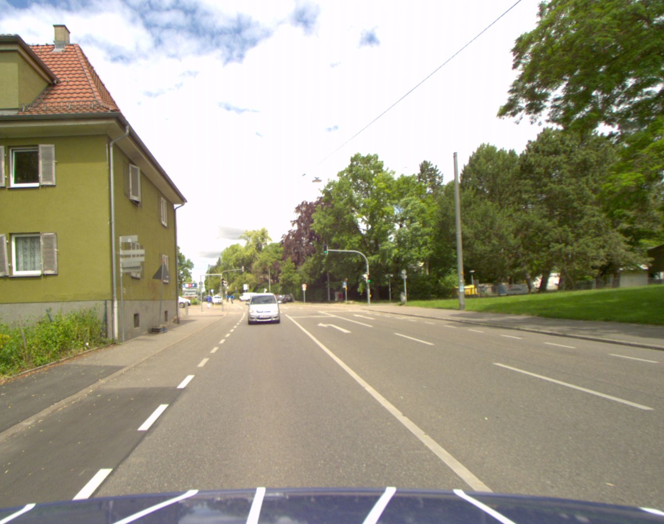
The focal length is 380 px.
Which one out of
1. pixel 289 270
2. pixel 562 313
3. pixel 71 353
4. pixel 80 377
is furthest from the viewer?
pixel 289 270

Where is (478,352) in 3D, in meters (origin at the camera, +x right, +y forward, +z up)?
(3.63, 10.58, -2.37)

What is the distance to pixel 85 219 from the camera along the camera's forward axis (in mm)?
10717

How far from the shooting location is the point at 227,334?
1543cm

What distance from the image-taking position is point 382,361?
906 centimetres

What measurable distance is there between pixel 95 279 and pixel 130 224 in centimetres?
281

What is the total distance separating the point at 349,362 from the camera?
890 centimetres

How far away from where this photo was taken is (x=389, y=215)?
52531 mm

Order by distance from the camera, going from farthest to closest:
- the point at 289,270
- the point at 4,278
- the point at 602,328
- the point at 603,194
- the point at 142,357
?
the point at 289,270 → the point at 602,328 → the point at 603,194 → the point at 4,278 → the point at 142,357

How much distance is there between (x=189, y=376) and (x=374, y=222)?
4270 cm

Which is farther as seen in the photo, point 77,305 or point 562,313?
point 562,313

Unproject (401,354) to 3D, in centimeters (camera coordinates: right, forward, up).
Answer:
(166, 1000, -236)

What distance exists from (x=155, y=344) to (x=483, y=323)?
1385 centimetres

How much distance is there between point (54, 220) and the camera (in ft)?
34.5

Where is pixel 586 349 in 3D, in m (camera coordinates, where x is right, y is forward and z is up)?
(6.59, 11.51, -2.38)

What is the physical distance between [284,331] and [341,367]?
26.4 ft

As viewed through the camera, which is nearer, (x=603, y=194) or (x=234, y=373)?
(x=234, y=373)

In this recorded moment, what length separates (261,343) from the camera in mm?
12264

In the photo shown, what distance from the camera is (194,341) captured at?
43.0 ft

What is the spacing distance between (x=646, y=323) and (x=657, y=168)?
20.0 feet

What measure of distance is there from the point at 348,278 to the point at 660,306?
34.8 m

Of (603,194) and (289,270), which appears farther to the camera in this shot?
(289,270)

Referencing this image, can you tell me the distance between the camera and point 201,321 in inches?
885
